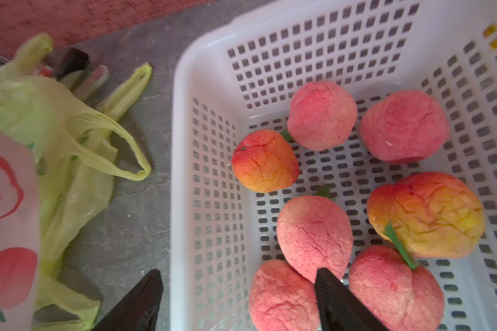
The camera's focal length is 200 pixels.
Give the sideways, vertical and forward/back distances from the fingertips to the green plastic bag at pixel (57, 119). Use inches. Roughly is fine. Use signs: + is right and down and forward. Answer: [-11, -1, 9]
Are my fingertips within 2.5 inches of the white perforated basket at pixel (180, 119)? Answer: no
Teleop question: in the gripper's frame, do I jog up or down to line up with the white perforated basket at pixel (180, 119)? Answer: up
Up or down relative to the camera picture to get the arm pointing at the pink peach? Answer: down
